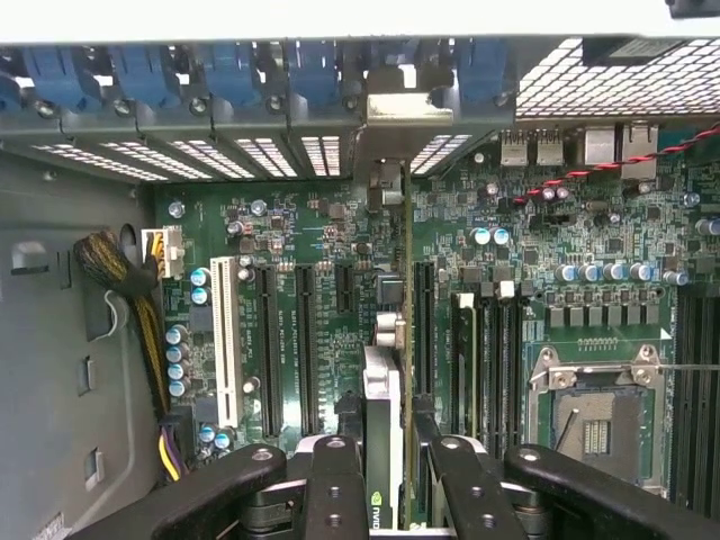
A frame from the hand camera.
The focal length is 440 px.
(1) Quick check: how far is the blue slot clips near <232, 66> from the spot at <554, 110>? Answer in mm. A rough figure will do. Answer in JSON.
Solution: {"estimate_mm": 139}
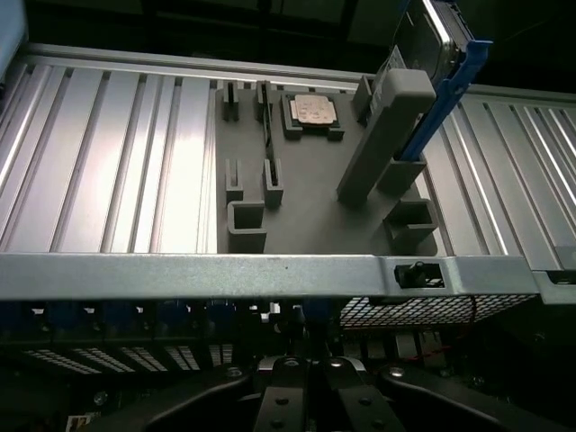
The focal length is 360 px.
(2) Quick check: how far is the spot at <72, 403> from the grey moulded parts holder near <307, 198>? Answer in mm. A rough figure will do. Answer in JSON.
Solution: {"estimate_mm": 245}
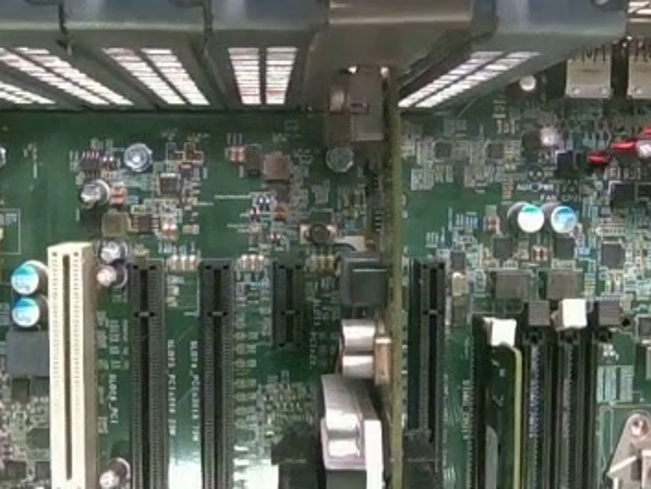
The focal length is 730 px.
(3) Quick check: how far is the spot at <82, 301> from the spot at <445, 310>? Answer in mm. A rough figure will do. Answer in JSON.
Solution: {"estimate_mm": 104}
